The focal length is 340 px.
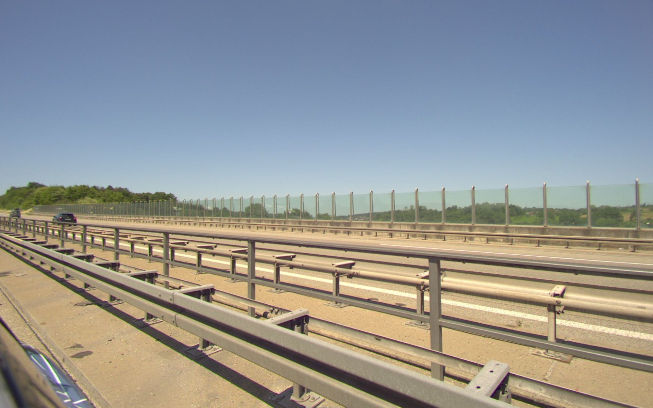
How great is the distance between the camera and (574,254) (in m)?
16.2

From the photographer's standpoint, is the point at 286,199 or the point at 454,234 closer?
the point at 454,234

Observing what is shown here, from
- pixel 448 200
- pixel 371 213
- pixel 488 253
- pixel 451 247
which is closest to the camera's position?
pixel 488 253

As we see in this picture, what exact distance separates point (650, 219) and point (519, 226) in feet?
18.6

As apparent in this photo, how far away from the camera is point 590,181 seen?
18277mm

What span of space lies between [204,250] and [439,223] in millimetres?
19612

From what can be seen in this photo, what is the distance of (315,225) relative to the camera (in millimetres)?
31295

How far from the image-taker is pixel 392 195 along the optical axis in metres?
26.1

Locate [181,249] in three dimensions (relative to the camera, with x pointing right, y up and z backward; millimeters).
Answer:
(-3311, -1060, -8019)

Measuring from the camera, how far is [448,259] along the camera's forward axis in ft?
41.0

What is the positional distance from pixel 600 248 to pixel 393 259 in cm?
1297

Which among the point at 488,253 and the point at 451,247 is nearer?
the point at 488,253

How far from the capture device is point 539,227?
64.7 ft

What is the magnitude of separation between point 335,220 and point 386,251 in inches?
583

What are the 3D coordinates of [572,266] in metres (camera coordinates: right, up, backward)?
(8.23, -2.02, -11.11)

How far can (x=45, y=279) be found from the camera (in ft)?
22.5

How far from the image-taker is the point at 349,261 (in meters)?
11.4

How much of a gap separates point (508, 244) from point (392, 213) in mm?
8327

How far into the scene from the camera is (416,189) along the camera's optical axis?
81.6ft

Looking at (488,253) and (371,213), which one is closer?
(488,253)

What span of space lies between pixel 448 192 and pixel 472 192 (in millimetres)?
1619

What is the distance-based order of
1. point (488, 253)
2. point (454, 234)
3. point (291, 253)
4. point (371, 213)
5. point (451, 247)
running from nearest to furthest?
1. point (291, 253)
2. point (488, 253)
3. point (451, 247)
4. point (454, 234)
5. point (371, 213)

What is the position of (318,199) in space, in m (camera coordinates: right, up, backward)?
(-0.23, 0.31, -31.72)
